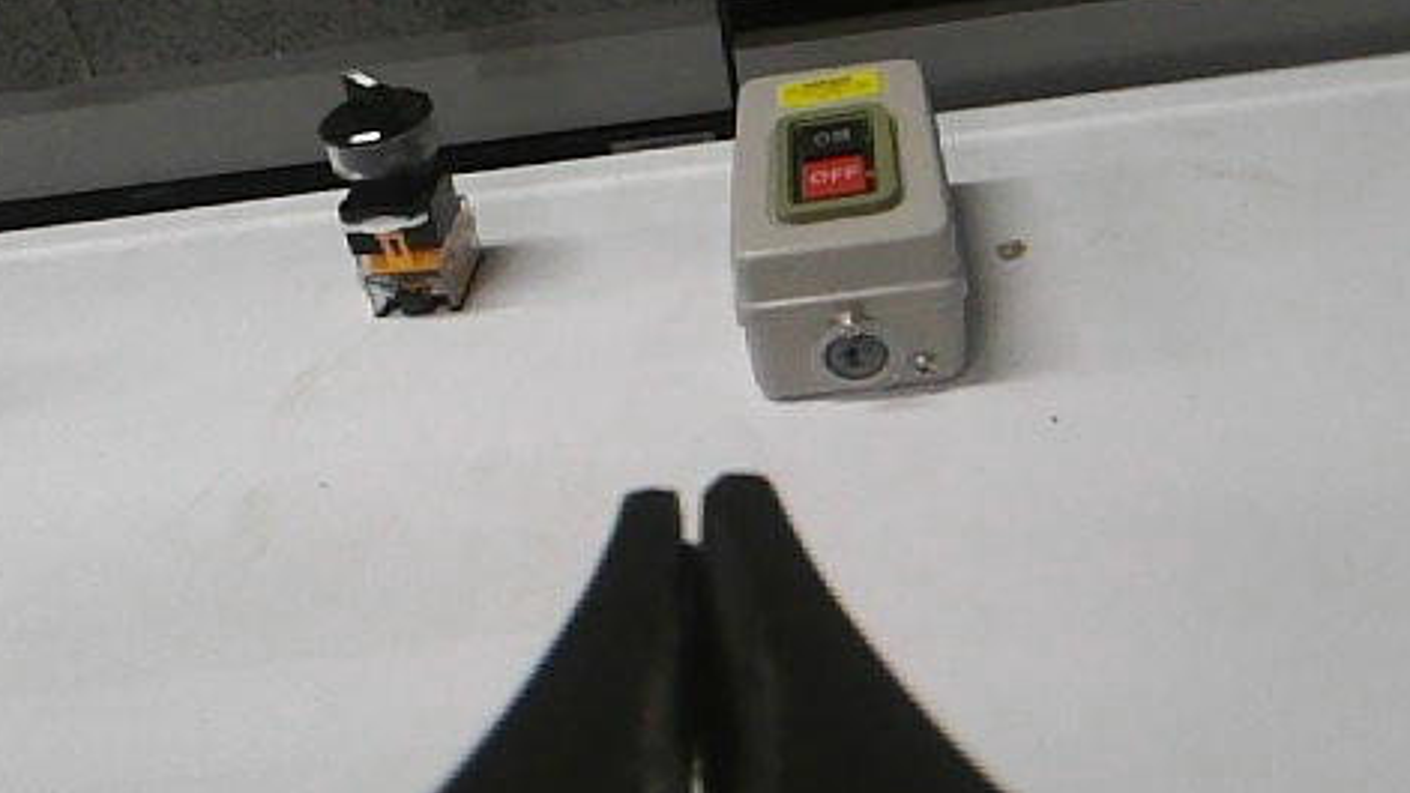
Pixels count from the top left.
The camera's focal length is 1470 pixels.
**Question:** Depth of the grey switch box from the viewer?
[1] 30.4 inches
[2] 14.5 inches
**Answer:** [2]

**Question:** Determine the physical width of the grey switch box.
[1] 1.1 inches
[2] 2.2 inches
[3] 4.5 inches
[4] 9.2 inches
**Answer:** [2]

